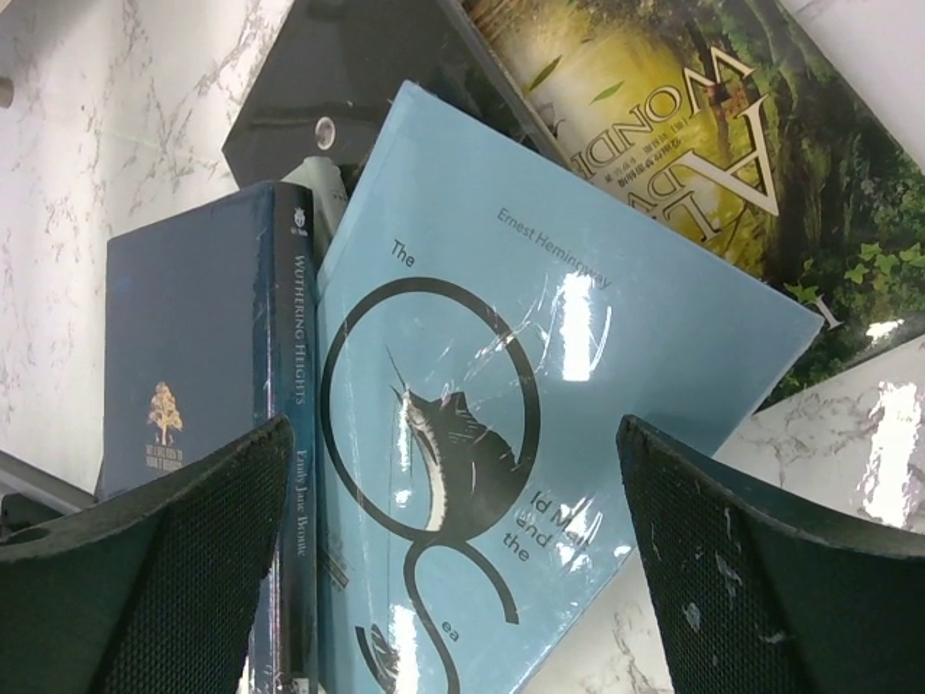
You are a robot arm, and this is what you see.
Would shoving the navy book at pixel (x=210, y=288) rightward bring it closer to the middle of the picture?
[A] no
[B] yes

B

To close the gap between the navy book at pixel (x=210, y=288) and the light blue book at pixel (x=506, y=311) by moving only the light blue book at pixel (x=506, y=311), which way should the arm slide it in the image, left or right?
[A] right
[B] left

B

